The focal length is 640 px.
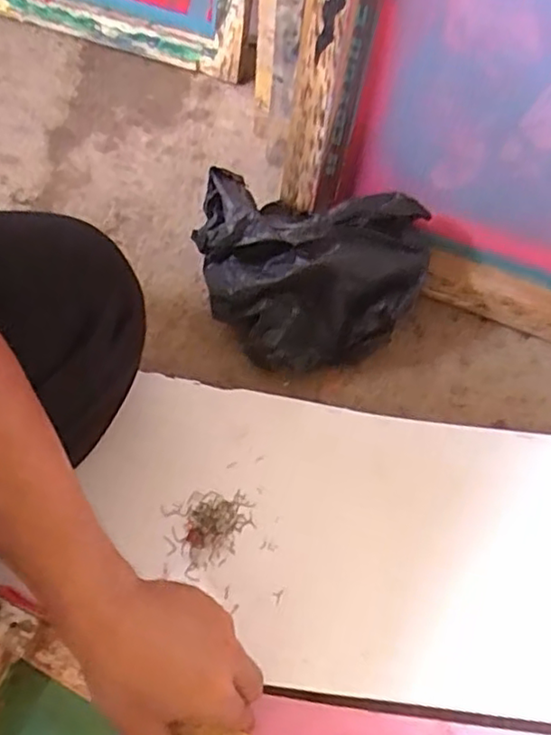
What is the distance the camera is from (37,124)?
719 millimetres

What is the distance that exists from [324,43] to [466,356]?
302 millimetres

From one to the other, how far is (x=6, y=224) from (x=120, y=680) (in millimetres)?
326

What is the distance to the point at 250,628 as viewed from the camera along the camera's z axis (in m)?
0.501

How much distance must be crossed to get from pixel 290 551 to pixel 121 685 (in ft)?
0.584

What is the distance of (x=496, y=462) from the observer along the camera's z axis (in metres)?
0.567

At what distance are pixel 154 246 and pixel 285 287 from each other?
184 millimetres

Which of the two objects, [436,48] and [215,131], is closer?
[436,48]

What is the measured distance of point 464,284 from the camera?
0.614 meters

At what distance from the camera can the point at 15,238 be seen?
481mm

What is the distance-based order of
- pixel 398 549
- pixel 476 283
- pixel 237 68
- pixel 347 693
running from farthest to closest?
pixel 237 68
pixel 476 283
pixel 398 549
pixel 347 693

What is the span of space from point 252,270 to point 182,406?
0.447 feet

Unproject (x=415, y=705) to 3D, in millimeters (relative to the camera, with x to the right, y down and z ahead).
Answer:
(104, 251, 479)

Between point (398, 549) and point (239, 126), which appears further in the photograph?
point (239, 126)

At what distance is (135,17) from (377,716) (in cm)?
76.5

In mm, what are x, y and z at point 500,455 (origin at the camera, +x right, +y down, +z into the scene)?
(201, 78, 569)

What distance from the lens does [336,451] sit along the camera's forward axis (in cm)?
56.5

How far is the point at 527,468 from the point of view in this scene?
0.566 metres

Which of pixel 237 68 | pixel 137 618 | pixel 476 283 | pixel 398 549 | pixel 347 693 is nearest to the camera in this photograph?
pixel 137 618

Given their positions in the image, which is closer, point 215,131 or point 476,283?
point 476,283

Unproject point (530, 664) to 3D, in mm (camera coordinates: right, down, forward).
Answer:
(199, 231, 501)

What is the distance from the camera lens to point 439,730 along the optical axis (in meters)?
0.471

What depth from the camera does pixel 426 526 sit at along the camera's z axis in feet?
1.784
